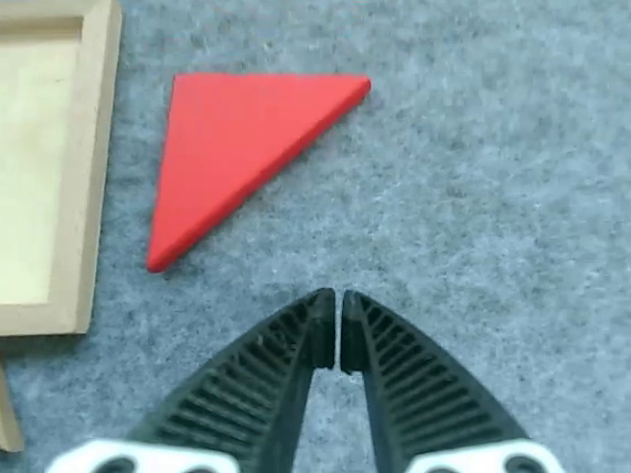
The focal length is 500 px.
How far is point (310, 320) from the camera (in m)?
0.11
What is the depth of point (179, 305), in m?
0.16
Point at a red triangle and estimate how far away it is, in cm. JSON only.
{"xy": [236, 154], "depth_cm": 16.6}
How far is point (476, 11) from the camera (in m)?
0.19
